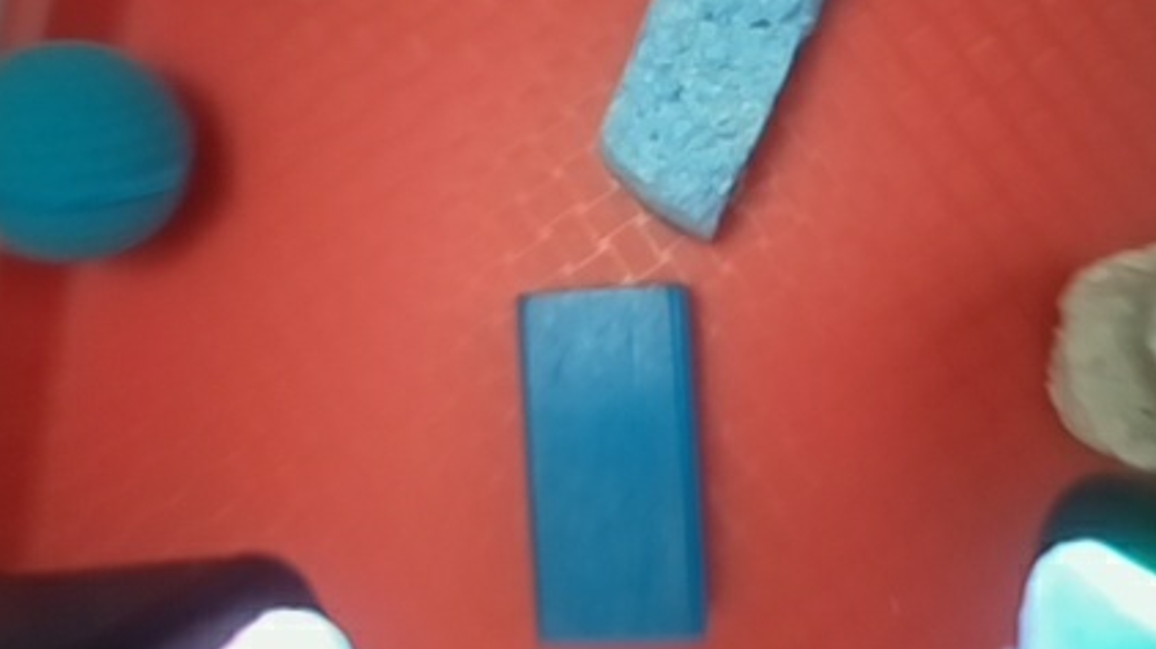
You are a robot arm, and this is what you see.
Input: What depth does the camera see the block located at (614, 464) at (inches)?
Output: 6.3 inches
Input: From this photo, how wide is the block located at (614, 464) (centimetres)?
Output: 3.1 centimetres
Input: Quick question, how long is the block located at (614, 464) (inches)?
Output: 2.5 inches
